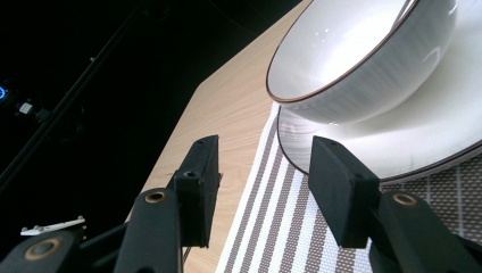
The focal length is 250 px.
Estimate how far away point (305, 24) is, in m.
0.201
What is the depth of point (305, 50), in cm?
20.4
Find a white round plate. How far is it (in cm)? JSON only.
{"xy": [422, 138], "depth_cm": 13.7}
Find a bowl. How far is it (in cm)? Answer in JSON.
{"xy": [365, 58], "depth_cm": 11.2}
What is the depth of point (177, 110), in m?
1.423
